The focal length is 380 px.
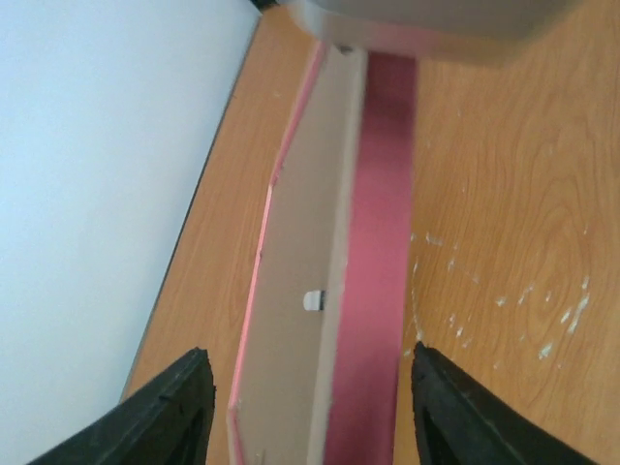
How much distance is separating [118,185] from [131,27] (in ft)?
0.838

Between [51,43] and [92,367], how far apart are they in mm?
504

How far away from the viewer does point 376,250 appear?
0.365 ft

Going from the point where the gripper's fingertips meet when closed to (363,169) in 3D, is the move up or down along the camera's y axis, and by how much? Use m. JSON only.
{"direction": "up", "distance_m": 0.055}

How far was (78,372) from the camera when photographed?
0.615 meters

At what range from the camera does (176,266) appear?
0.672 m

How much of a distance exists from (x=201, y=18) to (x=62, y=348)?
0.620 meters

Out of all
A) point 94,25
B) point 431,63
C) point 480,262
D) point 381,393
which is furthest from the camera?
point 94,25

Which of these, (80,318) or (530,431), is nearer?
(530,431)

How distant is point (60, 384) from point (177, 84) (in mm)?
539

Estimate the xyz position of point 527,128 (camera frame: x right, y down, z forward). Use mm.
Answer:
(227, -108, 386)

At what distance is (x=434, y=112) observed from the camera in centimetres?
45.7

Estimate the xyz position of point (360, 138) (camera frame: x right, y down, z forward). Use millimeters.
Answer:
(17, -31, 121)

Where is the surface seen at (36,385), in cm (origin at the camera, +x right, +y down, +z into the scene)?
(-41.2, 23.0, 57.0)

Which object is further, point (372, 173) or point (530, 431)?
point (372, 173)

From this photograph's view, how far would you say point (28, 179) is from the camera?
0.529 meters

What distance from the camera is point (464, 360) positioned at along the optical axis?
0.355 m

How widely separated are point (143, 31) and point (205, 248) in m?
0.375

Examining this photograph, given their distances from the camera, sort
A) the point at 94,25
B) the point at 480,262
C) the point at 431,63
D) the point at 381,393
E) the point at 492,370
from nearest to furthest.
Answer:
the point at 381,393, the point at 492,370, the point at 480,262, the point at 431,63, the point at 94,25

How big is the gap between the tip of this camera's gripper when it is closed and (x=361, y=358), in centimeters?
1.8

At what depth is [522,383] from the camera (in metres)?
0.323

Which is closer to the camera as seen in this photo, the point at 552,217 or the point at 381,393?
the point at 381,393

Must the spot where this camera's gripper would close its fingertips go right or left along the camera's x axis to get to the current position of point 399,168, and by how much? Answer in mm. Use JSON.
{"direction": "right", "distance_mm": 28}

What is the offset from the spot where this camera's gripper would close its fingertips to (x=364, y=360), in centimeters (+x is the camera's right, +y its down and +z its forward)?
(1.5, 0.1, 1.1)

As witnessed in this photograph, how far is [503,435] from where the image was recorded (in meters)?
0.055

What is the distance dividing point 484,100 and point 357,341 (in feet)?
1.343

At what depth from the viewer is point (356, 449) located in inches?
3.95
